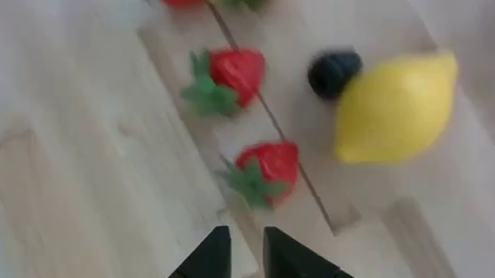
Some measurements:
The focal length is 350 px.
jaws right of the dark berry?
nope
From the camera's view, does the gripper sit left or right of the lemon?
left
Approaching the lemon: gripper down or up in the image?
up
